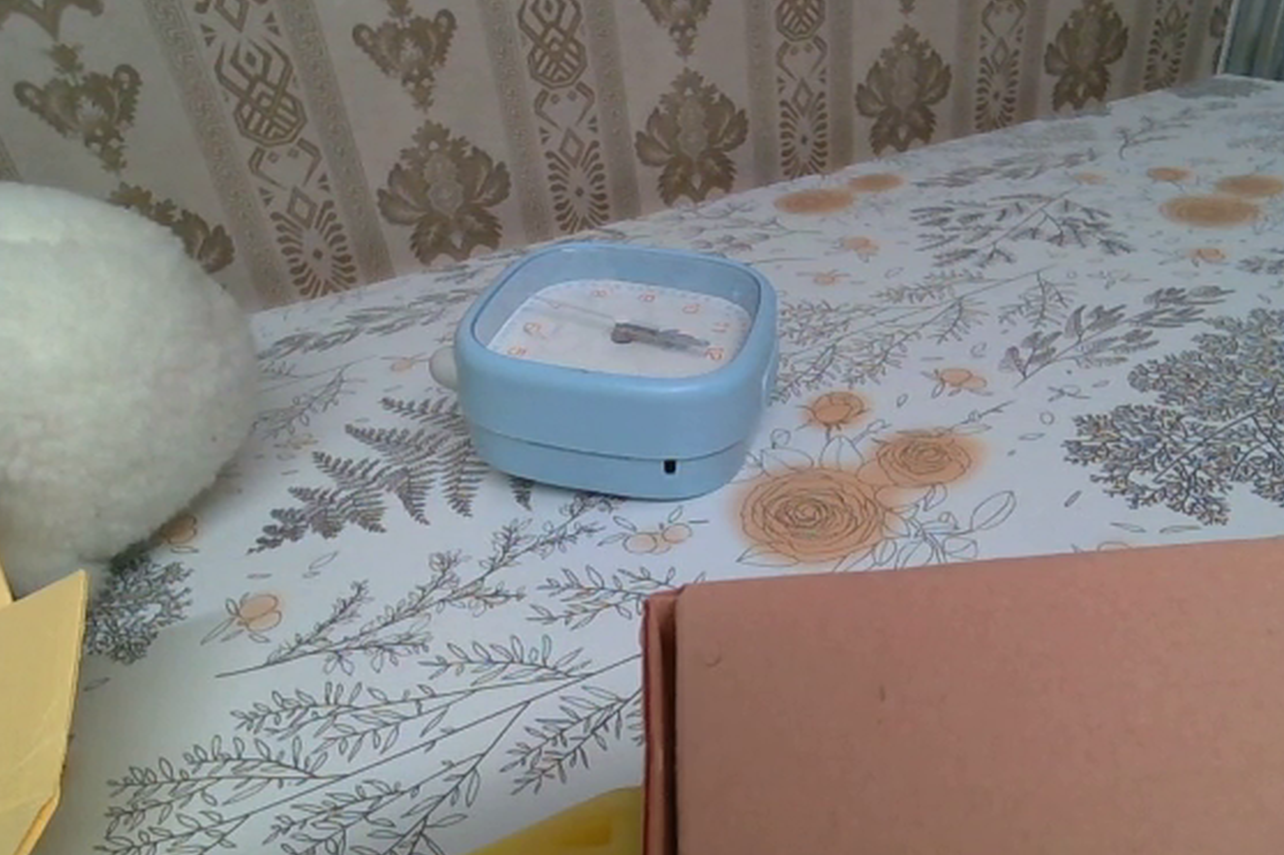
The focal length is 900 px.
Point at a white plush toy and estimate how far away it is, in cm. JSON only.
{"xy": [93, 358], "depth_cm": 21.4}
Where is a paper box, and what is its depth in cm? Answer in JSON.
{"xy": [1086, 766], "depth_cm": 5.6}
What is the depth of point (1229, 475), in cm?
24.5
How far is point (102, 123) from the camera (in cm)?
39.1
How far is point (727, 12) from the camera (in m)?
0.475
